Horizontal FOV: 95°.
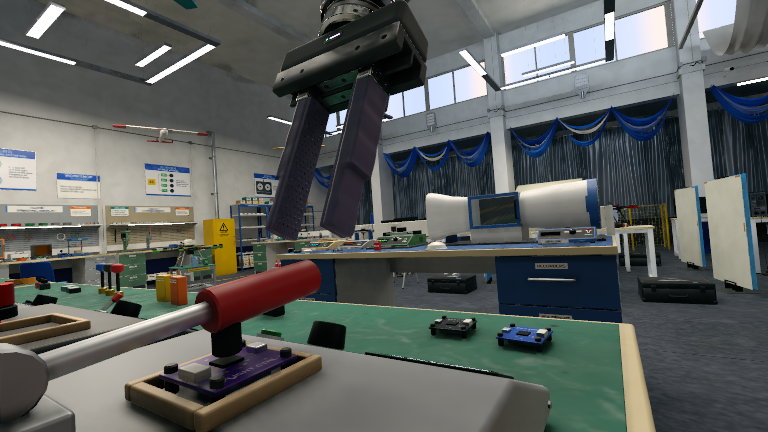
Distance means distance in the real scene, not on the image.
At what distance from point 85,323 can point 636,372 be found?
46.1 cm

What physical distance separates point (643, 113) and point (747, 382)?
9.664 m

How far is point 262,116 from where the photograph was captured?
11.391 m

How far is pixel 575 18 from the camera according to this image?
27.877 feet

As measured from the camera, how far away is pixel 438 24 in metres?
8.765

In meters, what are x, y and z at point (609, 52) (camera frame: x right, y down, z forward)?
(4.311, -3.125, 6.742)

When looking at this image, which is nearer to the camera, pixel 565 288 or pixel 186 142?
pixel 565 288

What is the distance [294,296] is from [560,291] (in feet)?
5.190

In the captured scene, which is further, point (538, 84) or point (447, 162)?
point (447, 162)

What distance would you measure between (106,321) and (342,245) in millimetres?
2136

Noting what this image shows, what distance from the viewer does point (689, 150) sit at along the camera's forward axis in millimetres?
7144

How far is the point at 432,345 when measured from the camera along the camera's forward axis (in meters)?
0.388

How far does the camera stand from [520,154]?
11.064m

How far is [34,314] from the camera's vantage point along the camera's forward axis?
38.6cm

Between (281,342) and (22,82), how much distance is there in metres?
9.748

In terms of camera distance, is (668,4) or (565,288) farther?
(668,4)

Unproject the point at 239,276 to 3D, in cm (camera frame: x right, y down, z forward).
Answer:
(-359.1, 150.4, 876.5)

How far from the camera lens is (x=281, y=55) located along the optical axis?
974.3 cm

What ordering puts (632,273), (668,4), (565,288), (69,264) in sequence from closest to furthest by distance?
1. (565,288)
2. (632,273)
3. (69,264)
4. (668,4)

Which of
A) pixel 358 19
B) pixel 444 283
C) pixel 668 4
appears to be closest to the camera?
pixel 358 19

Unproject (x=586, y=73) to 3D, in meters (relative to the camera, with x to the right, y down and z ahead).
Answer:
(4.736, -3.333, 8.248)

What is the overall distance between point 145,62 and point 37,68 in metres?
2.969

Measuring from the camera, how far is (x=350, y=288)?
7.711 ft
